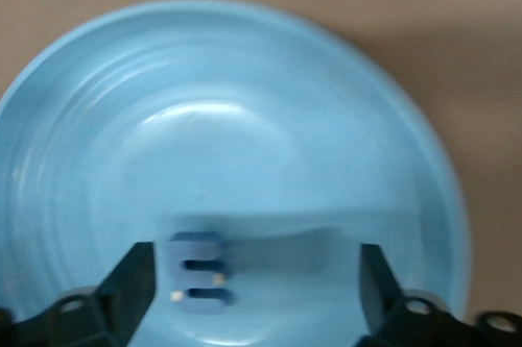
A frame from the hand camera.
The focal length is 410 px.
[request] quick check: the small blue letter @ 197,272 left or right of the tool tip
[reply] left
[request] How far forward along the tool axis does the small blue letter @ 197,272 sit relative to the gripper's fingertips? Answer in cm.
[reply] ~1.2 cm
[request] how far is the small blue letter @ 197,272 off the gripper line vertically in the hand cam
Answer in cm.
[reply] down by 0.6 cm
